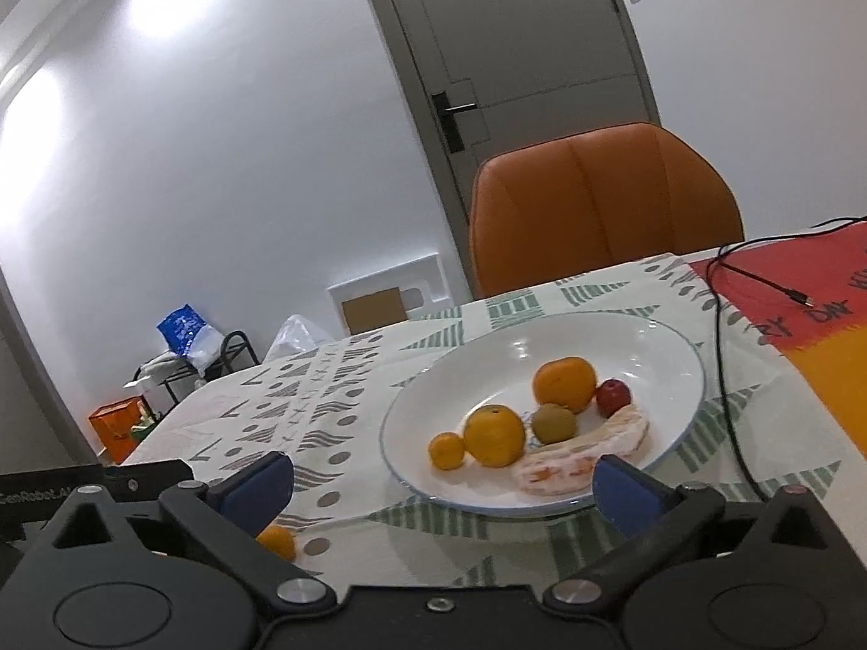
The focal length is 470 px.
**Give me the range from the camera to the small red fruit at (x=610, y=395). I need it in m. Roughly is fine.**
0.28 meters

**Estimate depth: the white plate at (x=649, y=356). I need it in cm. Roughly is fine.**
30 centimeters

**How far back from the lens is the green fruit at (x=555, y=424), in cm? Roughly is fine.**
27 centimeters

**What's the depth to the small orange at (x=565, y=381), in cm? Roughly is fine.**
29 centimeters

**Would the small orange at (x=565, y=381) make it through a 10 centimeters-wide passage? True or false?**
true

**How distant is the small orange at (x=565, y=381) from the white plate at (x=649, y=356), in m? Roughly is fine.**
0.06 meters

